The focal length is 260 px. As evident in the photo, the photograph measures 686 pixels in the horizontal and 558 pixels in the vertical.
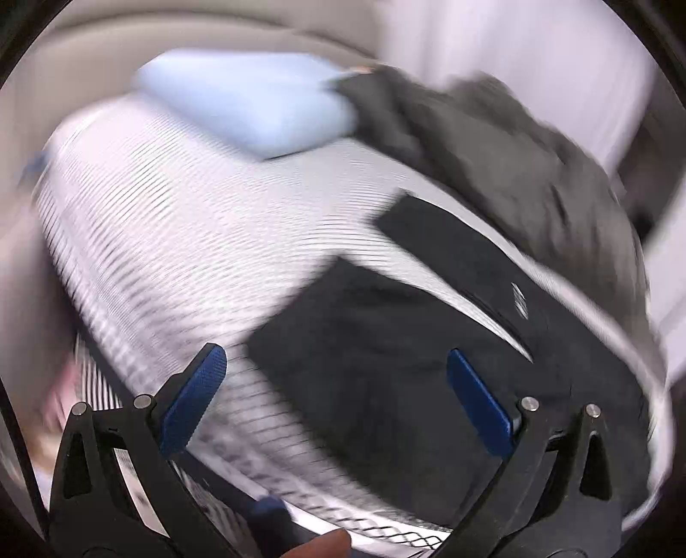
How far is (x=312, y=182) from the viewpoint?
39.9cm

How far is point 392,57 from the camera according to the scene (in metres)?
1.442

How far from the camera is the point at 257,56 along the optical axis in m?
0.542

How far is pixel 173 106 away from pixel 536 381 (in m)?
0.783

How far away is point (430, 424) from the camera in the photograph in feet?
0.608

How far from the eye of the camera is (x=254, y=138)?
1.211 ft

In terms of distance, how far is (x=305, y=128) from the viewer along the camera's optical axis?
43.0 cm

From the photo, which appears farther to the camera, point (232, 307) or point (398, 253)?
point (398, 253)

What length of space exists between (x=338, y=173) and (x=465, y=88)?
1.774 feet

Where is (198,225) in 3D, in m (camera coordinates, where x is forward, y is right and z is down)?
(0.252, -0.149, -0.051)

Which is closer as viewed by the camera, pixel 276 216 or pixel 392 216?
pixel 276 216

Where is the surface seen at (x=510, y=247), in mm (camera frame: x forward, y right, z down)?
(545, 419, -62)

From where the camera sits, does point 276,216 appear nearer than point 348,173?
Yes

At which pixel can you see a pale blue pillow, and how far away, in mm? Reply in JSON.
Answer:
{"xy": [249, 103], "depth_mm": 370}

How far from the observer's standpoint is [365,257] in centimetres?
31.8

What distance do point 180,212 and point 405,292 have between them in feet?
0.878

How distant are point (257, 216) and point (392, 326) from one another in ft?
0.636

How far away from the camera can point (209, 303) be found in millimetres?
202

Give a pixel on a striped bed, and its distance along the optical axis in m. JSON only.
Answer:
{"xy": [172, 223], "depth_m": 0.239}
